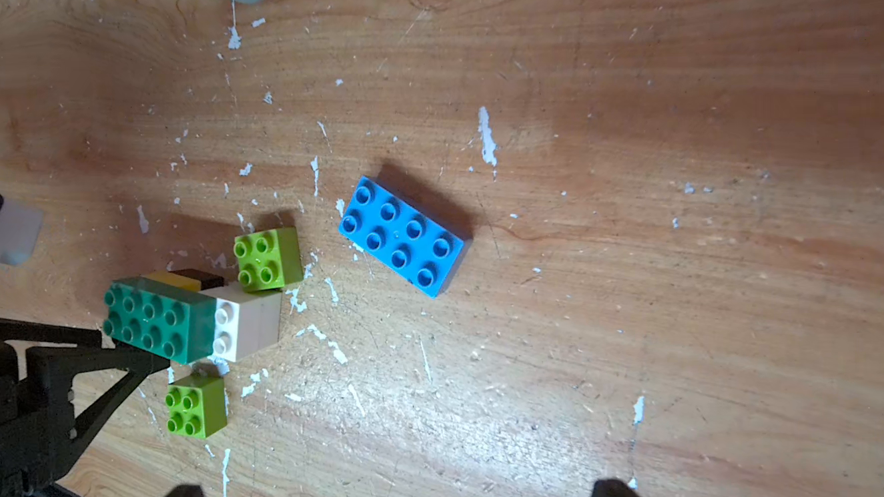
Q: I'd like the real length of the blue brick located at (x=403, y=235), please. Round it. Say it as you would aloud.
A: Six centimetres.
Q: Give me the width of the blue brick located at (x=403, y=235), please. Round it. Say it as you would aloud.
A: Three centimetres.
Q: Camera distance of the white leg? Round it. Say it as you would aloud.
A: Twenty-six centimetres.
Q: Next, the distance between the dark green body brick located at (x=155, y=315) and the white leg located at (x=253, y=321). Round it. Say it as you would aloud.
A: Five centimetres.
